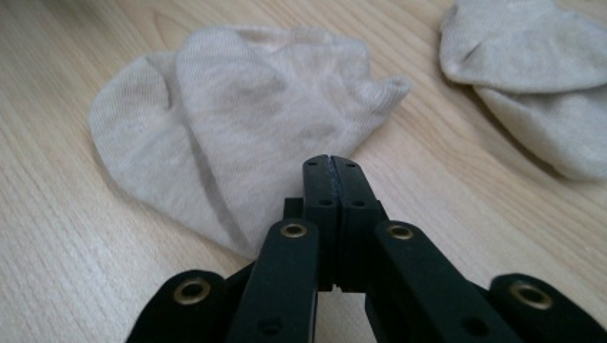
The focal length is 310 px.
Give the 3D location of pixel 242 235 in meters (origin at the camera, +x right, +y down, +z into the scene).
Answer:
(-0.017, 0.018, 0.089)

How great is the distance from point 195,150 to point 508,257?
11.6cm

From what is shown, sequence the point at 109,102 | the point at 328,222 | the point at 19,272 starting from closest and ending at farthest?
the point at 328,222, the point at 19,272, the point at 109,102

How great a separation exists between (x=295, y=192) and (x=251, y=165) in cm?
1.6

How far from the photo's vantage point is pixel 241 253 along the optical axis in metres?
0.088

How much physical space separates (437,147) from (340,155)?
5.3 cm

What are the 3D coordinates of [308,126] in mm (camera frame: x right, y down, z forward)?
(2, -15, 104)

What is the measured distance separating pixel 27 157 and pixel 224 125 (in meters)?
0.075

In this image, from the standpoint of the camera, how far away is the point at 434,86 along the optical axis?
0.148 meters

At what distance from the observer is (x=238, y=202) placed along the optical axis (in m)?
0.090

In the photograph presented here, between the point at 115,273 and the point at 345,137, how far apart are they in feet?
0.280

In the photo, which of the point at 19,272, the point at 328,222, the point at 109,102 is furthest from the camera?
the point at 109,102

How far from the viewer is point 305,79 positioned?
4.58 inches

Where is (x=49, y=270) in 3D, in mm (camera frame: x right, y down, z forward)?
(-78, 31, 95)

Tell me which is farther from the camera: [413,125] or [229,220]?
[413,125]

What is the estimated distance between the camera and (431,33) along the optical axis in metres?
0.167

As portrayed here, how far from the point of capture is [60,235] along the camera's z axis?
3.94 inches

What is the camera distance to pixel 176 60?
0.351 feet

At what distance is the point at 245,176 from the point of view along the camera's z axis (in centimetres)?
9.3

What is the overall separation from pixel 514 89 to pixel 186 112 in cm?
13.3

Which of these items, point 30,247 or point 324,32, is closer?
point 30,247

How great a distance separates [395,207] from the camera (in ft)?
0.382

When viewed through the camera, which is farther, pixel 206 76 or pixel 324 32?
pixel 324 32
